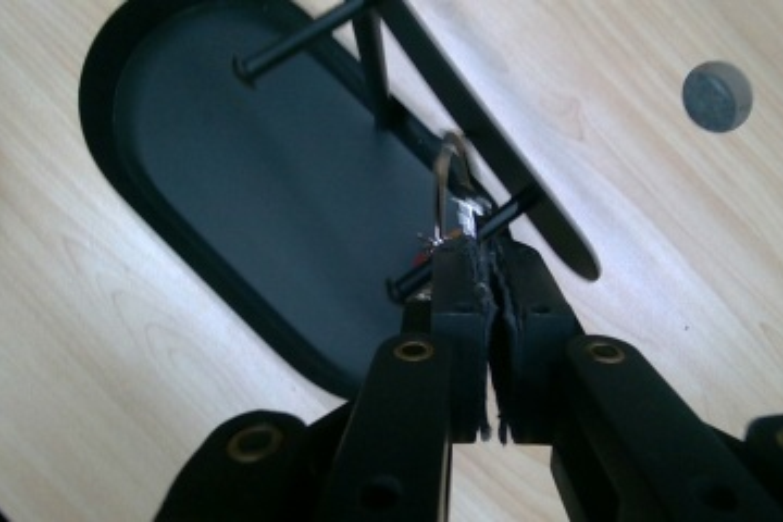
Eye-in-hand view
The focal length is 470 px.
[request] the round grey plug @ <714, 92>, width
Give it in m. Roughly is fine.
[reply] The round grey plug @ <714, 92> is roughly 0.05 meters across.
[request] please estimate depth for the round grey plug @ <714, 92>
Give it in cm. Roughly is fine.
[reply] The round grey plug @ <714, 92> has a depth from the camera of 32 centimeters.
